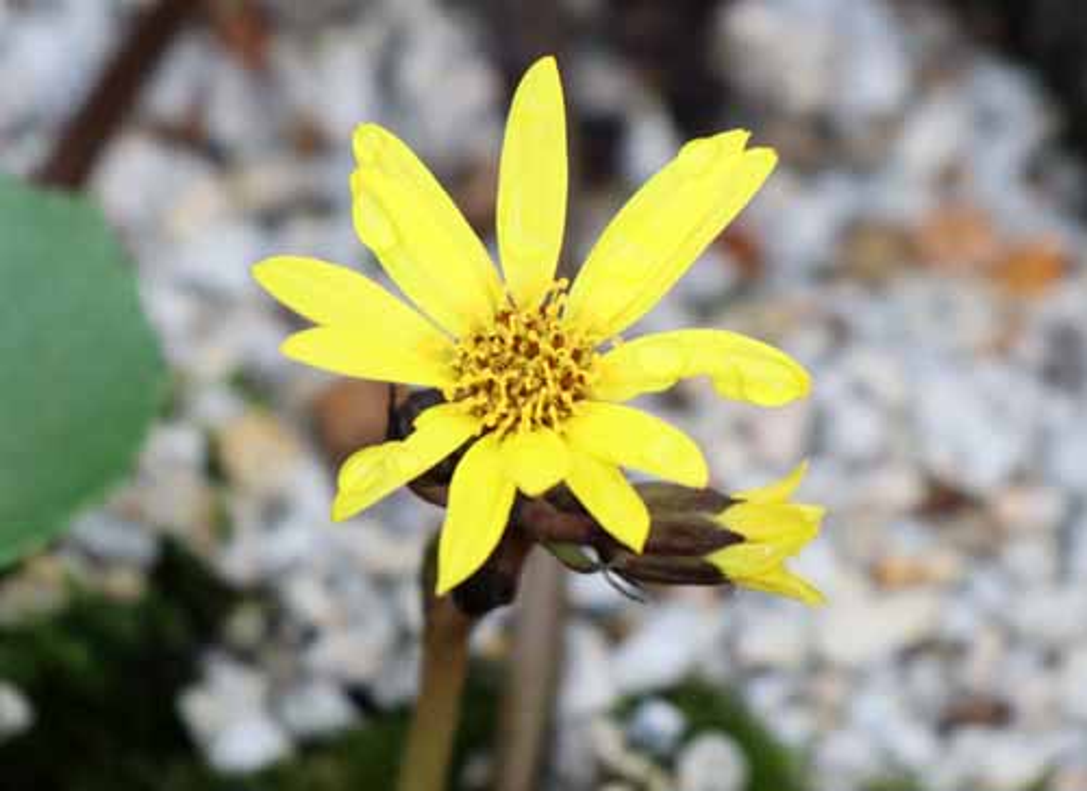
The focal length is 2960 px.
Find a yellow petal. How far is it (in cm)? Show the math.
Location: (533, 183)
Edge pixels: (525, 307), (540, 59)
Size in the image = √((540 - 525)² + (307 - 59)²) = 248 px
True size ≈ 2.0 cm
Depth = focal length × true size / size in the image = 2960 × 2.0 / 248 = 23.9 cm
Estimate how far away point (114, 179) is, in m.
0.391
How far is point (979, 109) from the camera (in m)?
0.429
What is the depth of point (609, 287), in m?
0.235
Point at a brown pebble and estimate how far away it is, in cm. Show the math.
Location: (351, 416)
Edge pixels: (322, 446), (383, 383)
Size in the image = √((383 - 322)² + (446 - 383)²) = 88 px
True size ≈ 1.1 cm
Depth = focal length × true size / size in the image = 2960 × 1.1 / 88 = 37.0 cm
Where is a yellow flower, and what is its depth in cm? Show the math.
Location: (529, 327)
Edge pixels: (285, 353), (794, 361)
Size in the image = √((794 - 285)² + (361 - 353)²) = 509 px
True size ≈ 3.9 cm
Depth = focal length × true size / size in the image = 2960 × 3.9 / 509 = 22.7 cm
